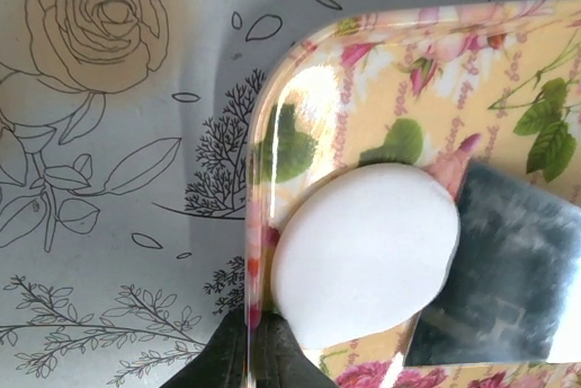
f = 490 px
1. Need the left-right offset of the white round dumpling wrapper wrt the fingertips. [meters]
Right by 0.031m
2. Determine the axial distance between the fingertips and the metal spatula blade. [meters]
~0.016m
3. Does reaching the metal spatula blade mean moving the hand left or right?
Right
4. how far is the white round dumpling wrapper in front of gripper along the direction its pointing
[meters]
~0.010m
